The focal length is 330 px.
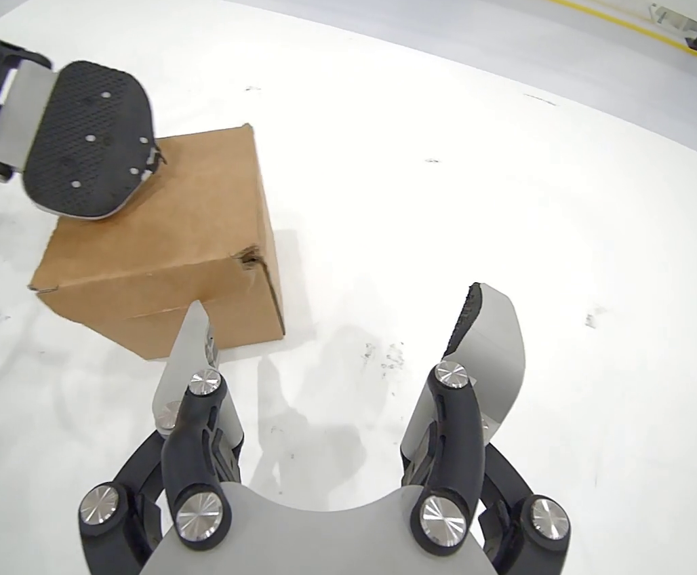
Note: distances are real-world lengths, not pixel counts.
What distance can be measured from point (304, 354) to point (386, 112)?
0.225 metres

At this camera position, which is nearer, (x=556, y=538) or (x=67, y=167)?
(x=556, y=538)

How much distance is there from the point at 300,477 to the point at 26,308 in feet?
0.637

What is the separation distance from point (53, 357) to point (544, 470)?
278 mm

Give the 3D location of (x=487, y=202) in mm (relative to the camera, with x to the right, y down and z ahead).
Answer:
(101, -63, 247)

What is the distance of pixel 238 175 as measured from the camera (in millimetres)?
135

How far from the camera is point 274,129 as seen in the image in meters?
0.267

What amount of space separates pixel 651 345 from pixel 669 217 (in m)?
0.126

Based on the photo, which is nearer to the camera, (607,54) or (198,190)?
(198,190)

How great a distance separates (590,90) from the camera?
156.3 cm

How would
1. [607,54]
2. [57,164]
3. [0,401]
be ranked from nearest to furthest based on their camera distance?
[57,164], [0,401], [607,54]

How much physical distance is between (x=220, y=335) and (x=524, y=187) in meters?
0.247

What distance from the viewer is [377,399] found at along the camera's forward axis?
177mm

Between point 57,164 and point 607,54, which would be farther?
point 607,54

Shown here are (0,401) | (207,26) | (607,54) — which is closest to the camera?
(0,401)

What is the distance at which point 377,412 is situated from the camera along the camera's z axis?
0.569ft

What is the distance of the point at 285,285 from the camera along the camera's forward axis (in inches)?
8.05

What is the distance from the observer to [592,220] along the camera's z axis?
0.809 ft

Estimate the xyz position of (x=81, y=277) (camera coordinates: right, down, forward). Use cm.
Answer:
(-9.7, -0.3, 11.1)

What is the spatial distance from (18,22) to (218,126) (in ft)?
1.068

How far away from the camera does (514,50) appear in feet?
5.483

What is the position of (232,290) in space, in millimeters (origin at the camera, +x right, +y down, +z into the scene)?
(-49, 2, 130)

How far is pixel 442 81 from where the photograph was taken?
31.3 centimetres
